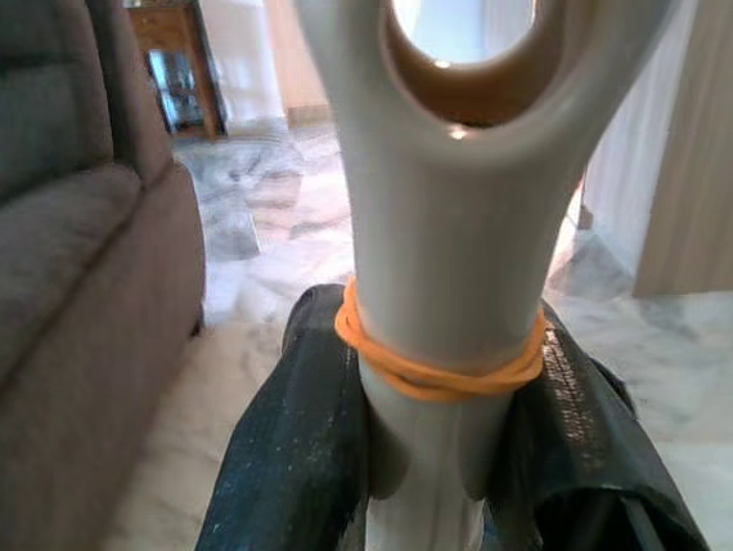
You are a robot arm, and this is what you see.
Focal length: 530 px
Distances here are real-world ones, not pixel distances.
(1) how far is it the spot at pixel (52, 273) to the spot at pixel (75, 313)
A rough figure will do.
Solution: roughly 3 in
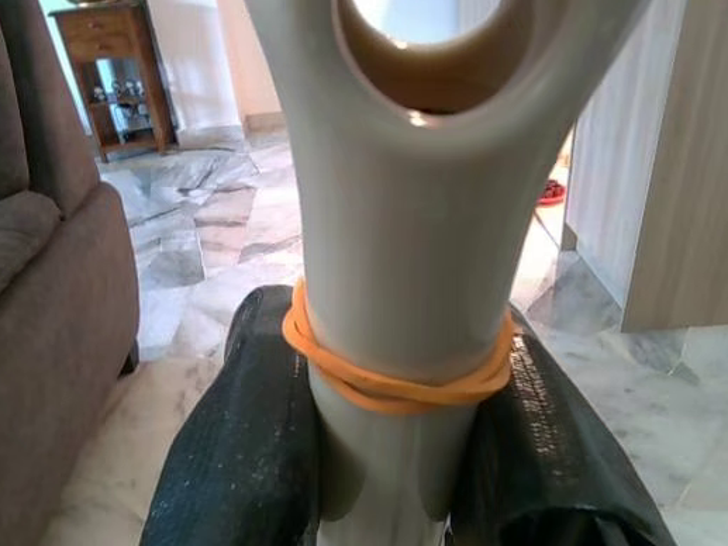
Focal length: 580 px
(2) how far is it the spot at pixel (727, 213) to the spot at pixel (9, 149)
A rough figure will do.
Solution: roughly 52 in
